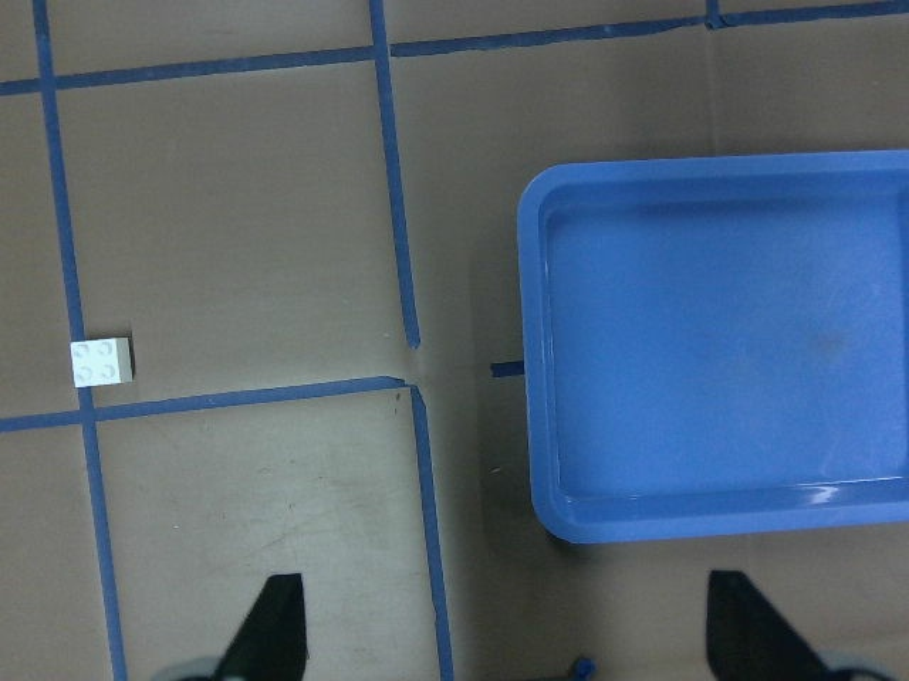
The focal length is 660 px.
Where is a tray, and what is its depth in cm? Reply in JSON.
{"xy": [529, 355], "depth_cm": 45.6}
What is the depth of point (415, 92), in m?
0.48
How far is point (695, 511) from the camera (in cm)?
47.0
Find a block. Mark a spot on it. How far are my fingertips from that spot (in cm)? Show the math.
Where the fingertips would meet: at (509, 578), depth ~ 16.0 cm
Block: at (102, 362), depth ~ 47.5 cm
Ahead = object depth - fingertip depth = 47.5 - 16.0 = 31.5 cm
Right of the fingertips ~ -27.1 cm
Down from the fingertips ~ -4.2 cm
Distance = sqrt(ahead**2 + right**2 + down**2) = sqrt(31.5**2 + (-27.1)**2 + (-4.2)**2) = 41.8 cm
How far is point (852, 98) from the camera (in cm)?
49.1
